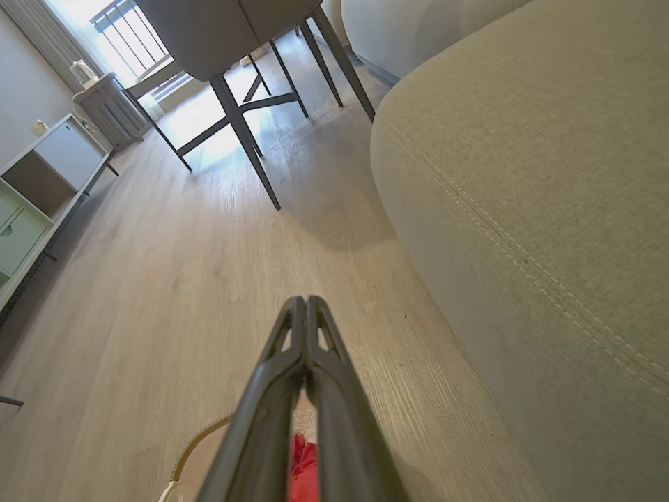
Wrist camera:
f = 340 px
Report the depth value at the point at (x=180, y=293).
[A] 443.6 cm [B] 213.4 cm [C] 921.9 cm [D] 102.7 cm
[D] 102.7 cm
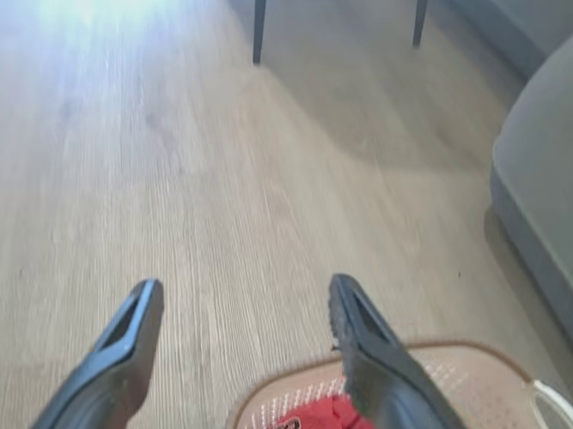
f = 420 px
Report the depth value at the point at (x=246, y=425).
[A] 37.9 cm [B] 20.4 cm
[A] 37.9 cm
